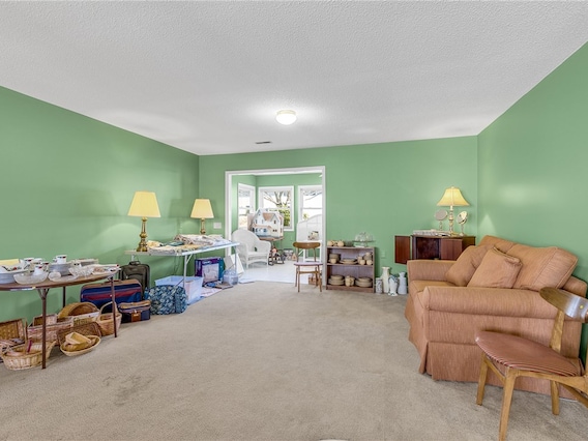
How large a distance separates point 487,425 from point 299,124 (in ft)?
11.7

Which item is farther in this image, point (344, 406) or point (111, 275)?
point (111, 275)

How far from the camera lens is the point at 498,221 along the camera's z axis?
3901 mm

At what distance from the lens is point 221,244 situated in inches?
202

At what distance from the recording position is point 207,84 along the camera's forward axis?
9.31ft

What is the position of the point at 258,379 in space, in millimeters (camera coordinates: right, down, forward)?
(-269, 1178, 2227)

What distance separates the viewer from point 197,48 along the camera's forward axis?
2.22 m

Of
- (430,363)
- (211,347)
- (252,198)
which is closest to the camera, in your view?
(430,363)

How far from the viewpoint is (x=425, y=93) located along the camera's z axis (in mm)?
3127

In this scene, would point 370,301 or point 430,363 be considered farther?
point 370,301

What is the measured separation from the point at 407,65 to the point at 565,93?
1266 mm

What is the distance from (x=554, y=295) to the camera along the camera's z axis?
1.83m

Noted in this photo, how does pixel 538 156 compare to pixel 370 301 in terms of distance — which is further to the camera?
pixel 370 301

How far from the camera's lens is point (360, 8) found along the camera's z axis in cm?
184

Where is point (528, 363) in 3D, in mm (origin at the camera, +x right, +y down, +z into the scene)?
(1219, 748, 1628)

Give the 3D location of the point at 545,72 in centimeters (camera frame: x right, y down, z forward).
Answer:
(219, -129, 273)

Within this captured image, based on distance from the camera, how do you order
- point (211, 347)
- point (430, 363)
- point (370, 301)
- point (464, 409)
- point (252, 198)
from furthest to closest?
point (252, 198) > point (370, 301) > point (211, 347) > point (430, 363) > point (464, 409)

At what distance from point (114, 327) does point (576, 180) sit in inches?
168

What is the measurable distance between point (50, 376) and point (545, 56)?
4.56m

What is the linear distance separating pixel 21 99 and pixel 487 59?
14.3 ft

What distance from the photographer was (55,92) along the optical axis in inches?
117

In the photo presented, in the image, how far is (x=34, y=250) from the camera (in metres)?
3.09

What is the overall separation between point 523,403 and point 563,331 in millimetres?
535
